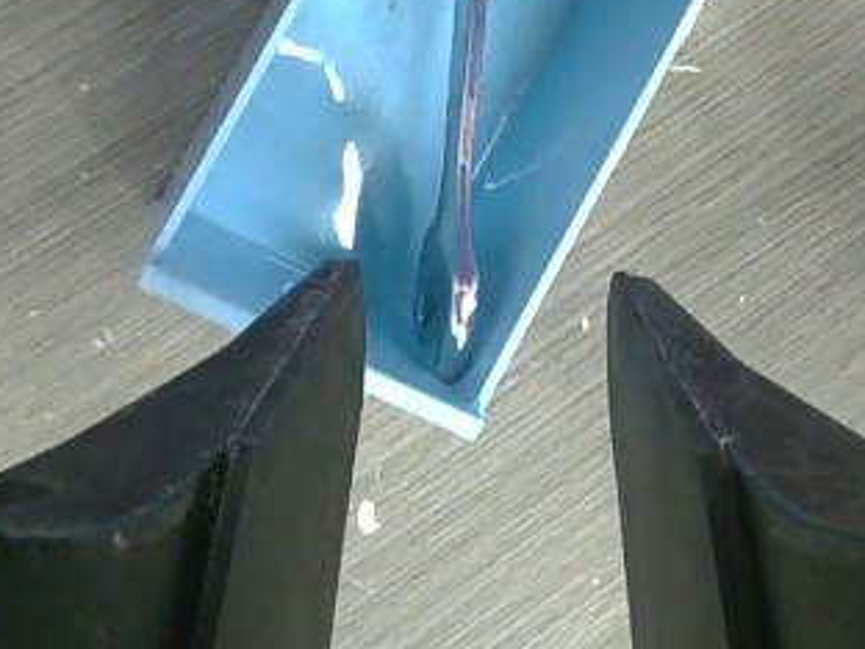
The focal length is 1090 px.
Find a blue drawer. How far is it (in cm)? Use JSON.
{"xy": [314, 159], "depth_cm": 27.8}
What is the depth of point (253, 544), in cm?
8.5
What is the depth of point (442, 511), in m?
0.301
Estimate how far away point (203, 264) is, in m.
0.220
